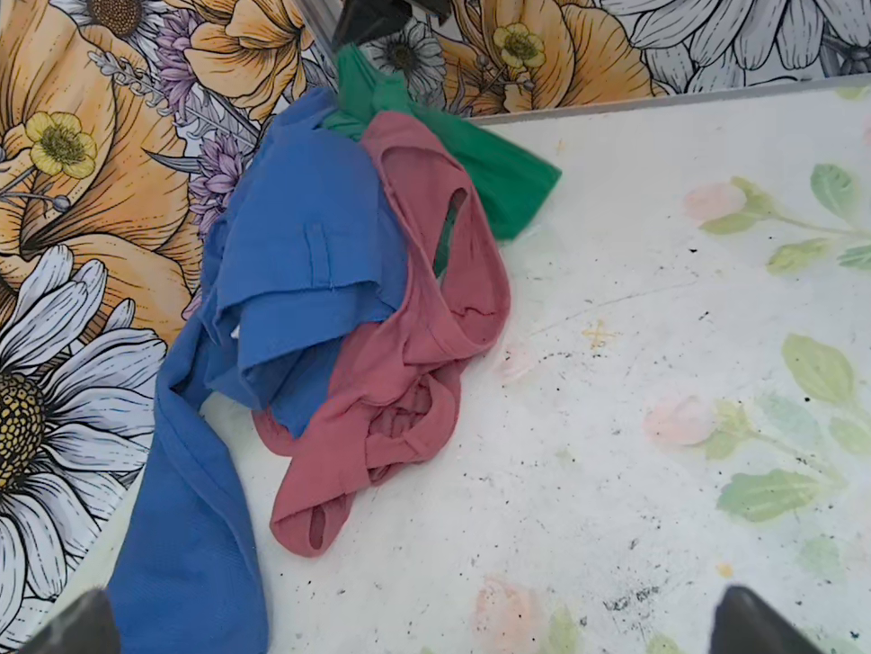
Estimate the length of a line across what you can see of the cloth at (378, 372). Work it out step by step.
Physical size ≈ 32.1 cm
Endpoints: (308, 555), (459, 164)
Size in the image = √((459 − 308)² + (555 − 164)²) = 419 px
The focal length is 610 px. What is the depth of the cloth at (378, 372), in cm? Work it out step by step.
Depth = focal length × physical size / size in the image = 610 × 32.1 / 419 = 46.7 cm
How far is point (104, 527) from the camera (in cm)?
60.8
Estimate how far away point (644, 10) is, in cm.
60.1
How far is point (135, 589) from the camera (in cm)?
47.3
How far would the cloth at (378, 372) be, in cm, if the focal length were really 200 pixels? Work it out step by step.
Depth = focal length × physical size / size in the image = 200 × 32.1 / 419 = 15.3 cm
